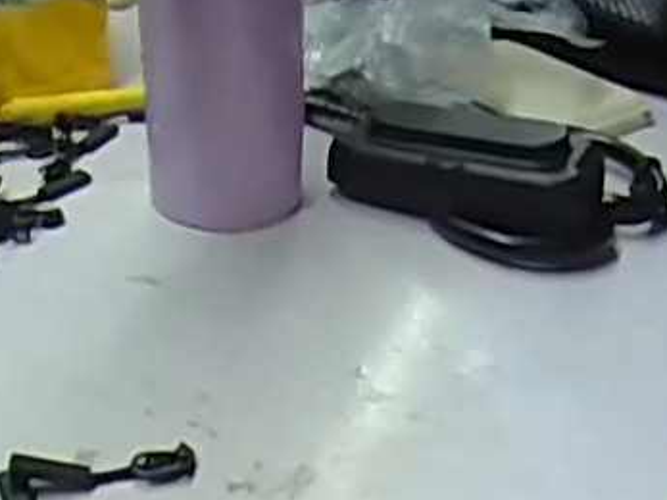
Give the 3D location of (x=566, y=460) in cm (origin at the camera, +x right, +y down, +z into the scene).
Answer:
(7.2, 6.5, 35.7)

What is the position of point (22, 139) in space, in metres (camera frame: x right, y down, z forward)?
(-0.142, -0.050, 0.511)

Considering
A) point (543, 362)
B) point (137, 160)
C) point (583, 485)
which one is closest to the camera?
point (583, 485)

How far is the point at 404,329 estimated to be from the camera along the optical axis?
400 mm

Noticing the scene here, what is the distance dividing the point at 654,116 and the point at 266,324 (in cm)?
24.6

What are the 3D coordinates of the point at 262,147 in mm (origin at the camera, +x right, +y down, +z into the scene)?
(-29, -42, 457)

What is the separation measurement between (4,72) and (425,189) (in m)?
0.224

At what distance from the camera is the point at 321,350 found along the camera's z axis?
0.389m

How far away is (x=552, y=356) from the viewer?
0.398m

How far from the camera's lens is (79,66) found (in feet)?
1.890

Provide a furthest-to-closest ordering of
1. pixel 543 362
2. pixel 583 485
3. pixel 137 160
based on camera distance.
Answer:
pixel 137 160
pixel 543 362
pixel 583 485

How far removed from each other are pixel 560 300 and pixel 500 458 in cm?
9.0

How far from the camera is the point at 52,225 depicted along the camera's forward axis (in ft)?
1.487

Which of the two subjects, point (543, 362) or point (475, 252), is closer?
point (543, 362)

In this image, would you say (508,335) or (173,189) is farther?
(173,189)

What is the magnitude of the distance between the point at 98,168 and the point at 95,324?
11.1cm

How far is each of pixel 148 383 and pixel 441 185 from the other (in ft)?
0.486

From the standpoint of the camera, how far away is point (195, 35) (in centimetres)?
43.2

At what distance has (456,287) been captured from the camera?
16.88 inches

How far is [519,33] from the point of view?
1.821 ft

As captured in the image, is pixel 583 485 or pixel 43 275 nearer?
pixel 583 485

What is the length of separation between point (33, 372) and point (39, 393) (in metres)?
0.012

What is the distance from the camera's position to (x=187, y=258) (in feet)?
1.457
